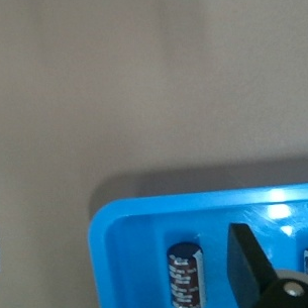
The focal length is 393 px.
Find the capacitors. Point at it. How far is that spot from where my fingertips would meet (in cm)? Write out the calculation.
Where the fingertips would meet: pixel (113, 244), depth ≈ 16.4 cm
Capacitors: pixel (185, 277), depth ≈ 30.6 cm
Ahead = object depth − fingertip depth = 30.6 − 16.4 = 14.2 cm
Right of the fingertips ≈ 4.8 cm
Down from the fingertips ≈ 8.0 cm
Total distance = √(ahead² + right² + down²) = √(14.2² + 4.8² + 8.0²) = 17.0 cm
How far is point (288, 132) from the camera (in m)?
0.31
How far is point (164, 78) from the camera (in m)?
0.32
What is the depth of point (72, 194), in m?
0.35
